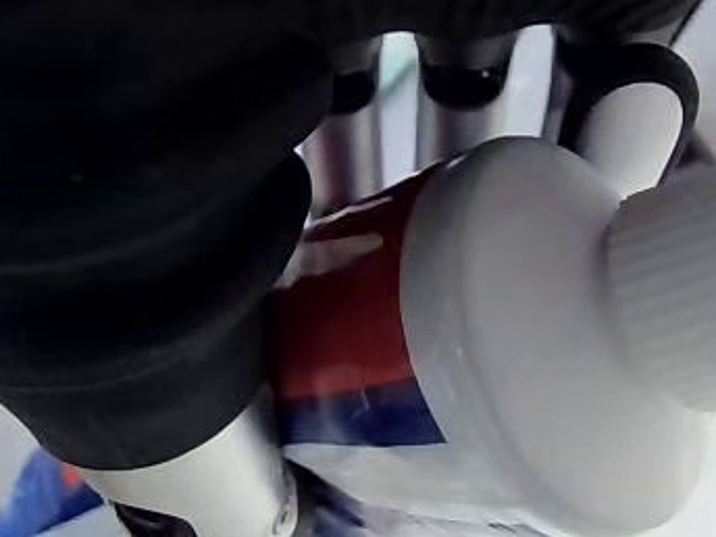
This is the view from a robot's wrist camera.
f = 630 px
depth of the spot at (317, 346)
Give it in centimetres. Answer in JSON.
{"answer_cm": 8.3}
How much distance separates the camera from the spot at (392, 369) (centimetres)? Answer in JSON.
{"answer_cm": 7.4}
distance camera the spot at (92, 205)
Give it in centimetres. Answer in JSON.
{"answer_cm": 5.3}
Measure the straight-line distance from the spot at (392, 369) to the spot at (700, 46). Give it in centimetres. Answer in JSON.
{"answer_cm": 40.8}
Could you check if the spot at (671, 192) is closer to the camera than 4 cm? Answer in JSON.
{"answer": false}
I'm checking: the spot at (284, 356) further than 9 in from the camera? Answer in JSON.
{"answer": false}
